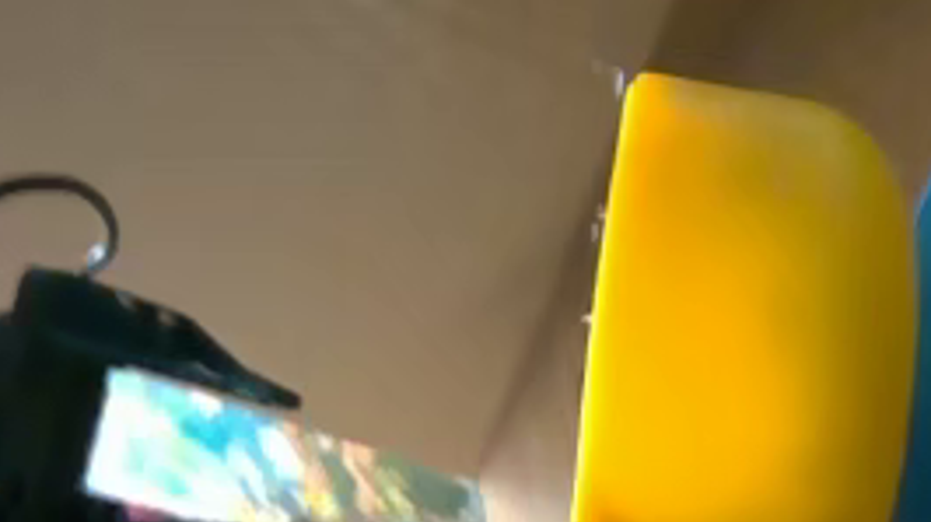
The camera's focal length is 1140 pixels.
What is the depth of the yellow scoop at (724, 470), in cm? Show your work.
Real size ~ 3.1 cm
Edges: (577, 455), (894, 488)
Apparent size = sqrt((894 - 577)**2 + (488 - 455)**2) = 319 px
Distance = focal length * real size / apparent size = 1140 * 3.1 / 319 = 11.1 cm
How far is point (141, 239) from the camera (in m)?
0.99
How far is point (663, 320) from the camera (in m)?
0.10
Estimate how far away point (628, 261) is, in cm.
10.5
